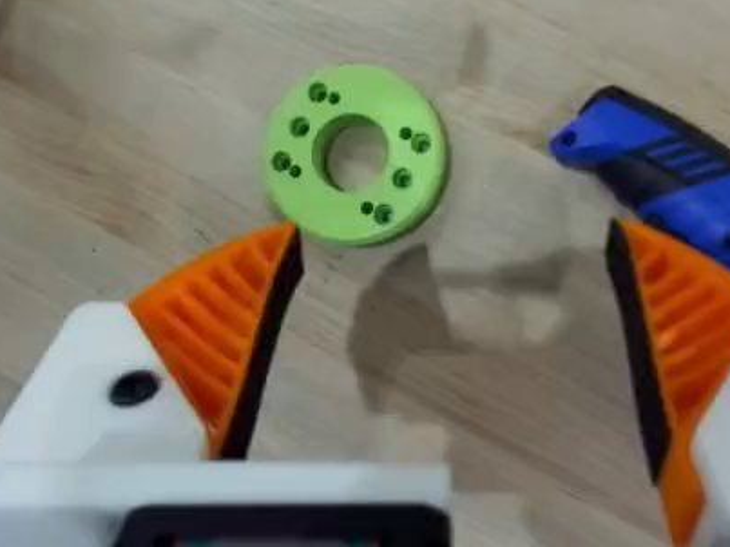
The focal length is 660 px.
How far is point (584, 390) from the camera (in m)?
0.31
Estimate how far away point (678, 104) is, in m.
0.32
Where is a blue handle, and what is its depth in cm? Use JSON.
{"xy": [672, 174], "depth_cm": 28.3}
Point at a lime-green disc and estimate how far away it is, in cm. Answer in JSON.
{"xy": [350, 95], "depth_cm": 32.1}
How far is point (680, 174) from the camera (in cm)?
28.2
